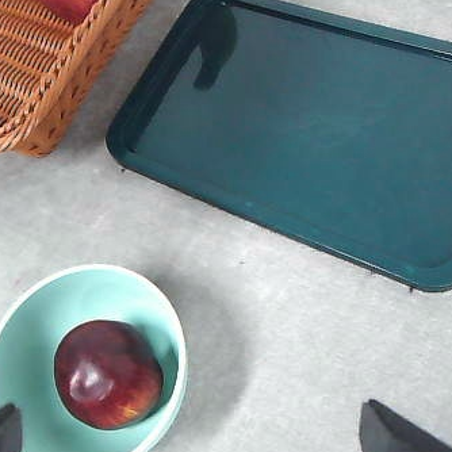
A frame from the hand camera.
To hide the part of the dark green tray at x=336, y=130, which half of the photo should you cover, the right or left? right
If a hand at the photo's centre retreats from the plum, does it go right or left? right
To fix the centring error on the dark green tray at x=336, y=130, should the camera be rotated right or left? right
